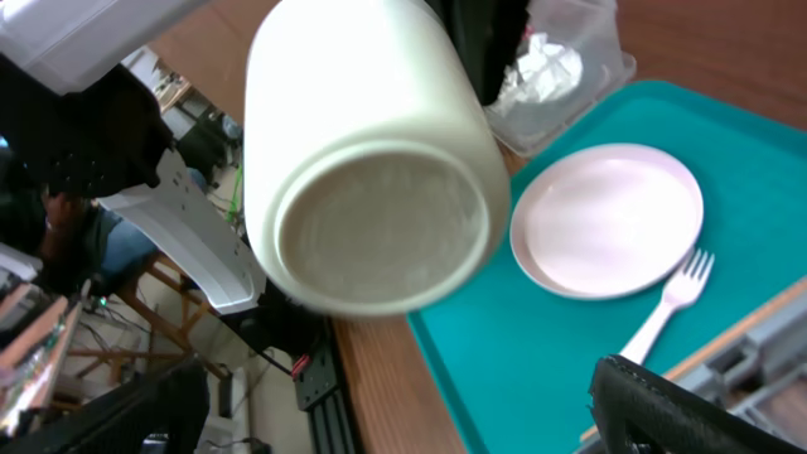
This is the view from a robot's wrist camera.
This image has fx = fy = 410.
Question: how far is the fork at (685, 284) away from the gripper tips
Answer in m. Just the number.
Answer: 0.358

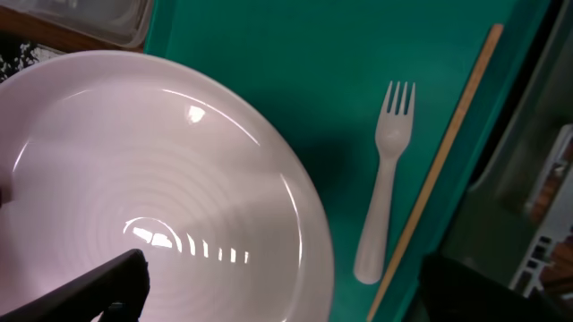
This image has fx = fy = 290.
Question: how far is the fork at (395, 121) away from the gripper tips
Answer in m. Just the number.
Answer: 0.161

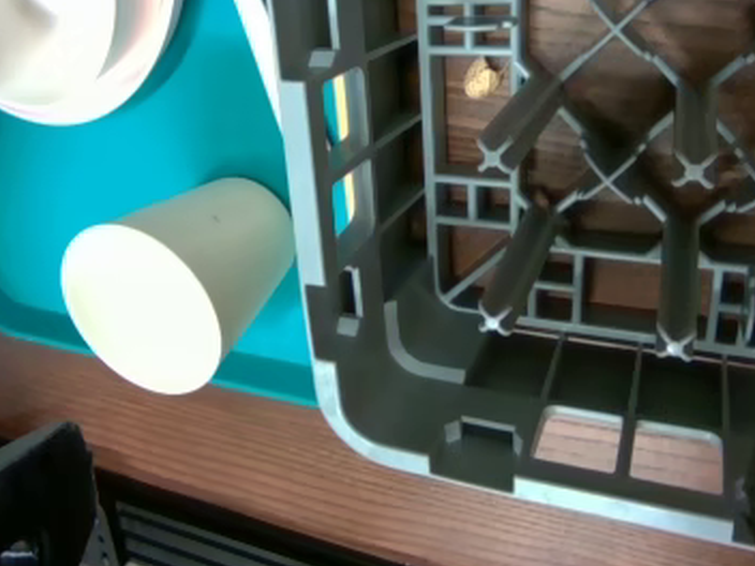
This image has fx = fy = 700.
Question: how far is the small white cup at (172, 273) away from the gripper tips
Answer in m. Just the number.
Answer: 0.194

